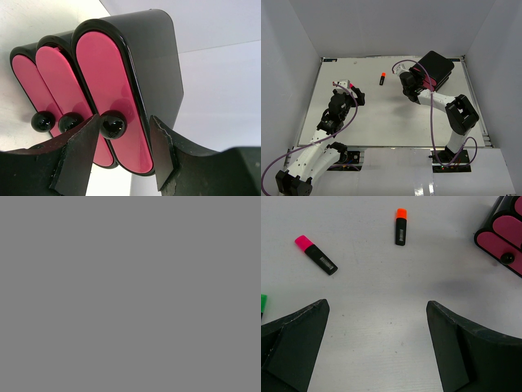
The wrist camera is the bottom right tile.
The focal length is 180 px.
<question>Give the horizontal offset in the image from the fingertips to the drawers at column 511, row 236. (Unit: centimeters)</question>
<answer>30 centimetres to the right</answer>
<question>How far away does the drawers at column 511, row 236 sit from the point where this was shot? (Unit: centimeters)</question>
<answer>~41 centimetres</answer>
